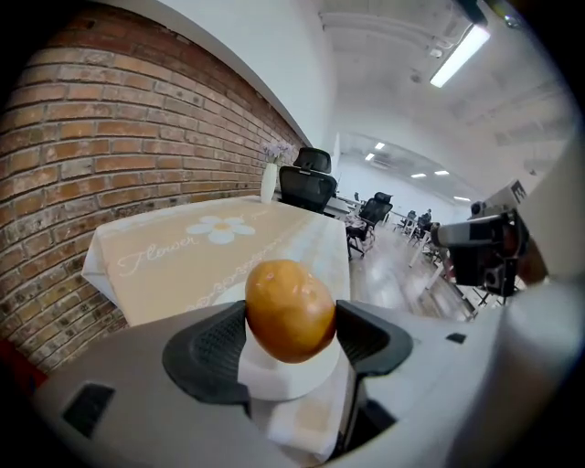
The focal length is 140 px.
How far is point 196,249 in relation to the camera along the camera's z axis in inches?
9.66

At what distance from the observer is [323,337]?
73mm

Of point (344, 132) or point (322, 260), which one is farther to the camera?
point (344, 132)

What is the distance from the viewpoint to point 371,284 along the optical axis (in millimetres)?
1478

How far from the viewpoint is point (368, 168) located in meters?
4.658

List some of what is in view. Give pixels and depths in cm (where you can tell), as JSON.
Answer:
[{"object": "white plate", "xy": [284, 379]}, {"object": "food", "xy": [290, 312], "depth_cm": 7.1}, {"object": "beige daisy-print cloth", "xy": [207, 241], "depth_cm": 27.8}]

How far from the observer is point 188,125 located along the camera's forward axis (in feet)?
1.405

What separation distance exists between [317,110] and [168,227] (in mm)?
2069

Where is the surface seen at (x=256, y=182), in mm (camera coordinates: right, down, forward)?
(-312, -442, 1117)

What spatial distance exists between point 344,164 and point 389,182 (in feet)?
6.321

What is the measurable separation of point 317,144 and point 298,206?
4.712 feet

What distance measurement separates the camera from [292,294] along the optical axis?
76 mm

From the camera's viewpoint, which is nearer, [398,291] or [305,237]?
[305,237]

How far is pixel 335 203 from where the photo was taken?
150.0 cm

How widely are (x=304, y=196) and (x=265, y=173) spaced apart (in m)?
0.590

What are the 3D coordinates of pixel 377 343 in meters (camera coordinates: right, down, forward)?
(0.041, 0.053, 0.050)

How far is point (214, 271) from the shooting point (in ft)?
0.683

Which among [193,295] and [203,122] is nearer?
[193,295]
